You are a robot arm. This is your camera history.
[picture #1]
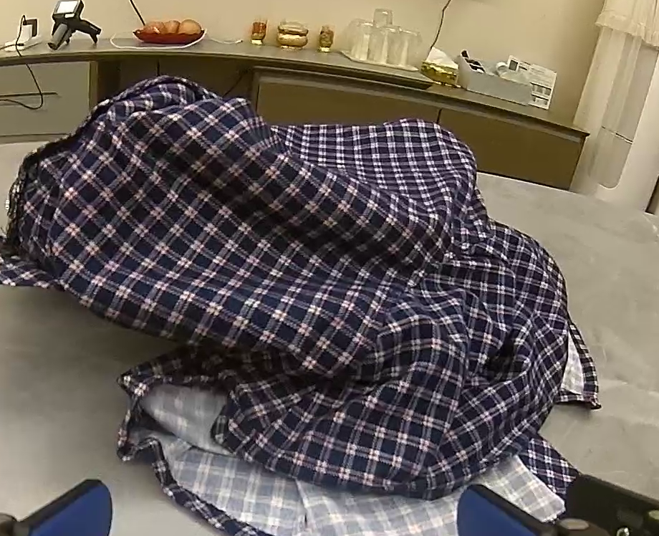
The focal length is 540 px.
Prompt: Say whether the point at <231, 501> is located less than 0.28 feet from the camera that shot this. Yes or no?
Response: No

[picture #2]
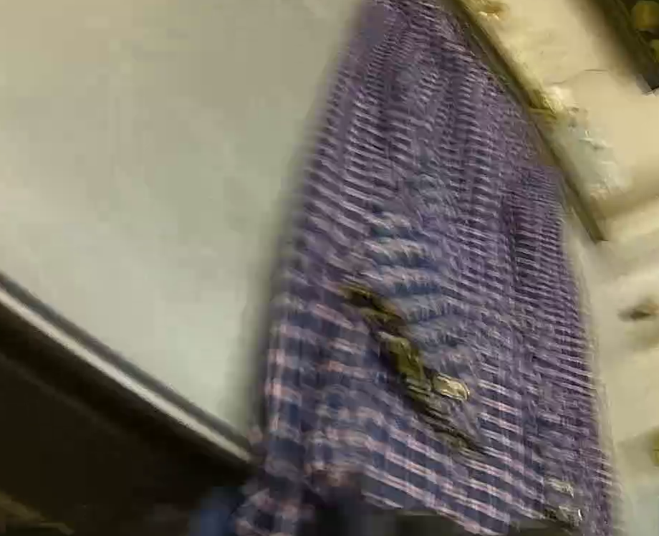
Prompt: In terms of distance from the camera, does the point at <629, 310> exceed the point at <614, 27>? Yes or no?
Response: Yes

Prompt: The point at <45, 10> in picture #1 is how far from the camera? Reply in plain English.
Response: The distance between the lens and the point at <45, 10> in picture #1 is 5.1 feet.

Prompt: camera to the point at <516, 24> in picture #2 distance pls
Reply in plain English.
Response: The distance from the camera to the point at <516, 24> in picture #2 comes out to 6.0 feet.

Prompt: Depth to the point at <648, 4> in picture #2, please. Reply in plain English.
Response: The distance from the camera to the point at <648, 4> in picture #2 is 5.3 feet.

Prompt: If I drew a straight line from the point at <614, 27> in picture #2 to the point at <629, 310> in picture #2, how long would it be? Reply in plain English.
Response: distance from the point at <614, 27> in picture #2 to the point at <629, 310> in picture #2 is roughly 3.9 feet

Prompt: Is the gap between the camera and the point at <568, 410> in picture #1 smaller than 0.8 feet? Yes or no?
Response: No

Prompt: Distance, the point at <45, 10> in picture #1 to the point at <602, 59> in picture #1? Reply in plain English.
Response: In the real scene, the point at <45, 10> in picture #1 and the point at <602, 59> in picture #1 are separated by 6.5 feet, point to point.

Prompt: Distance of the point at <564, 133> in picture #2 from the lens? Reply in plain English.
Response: In camera coordinates, the point at <564, 133> in picture #2 has a depth of 6.6 feet.

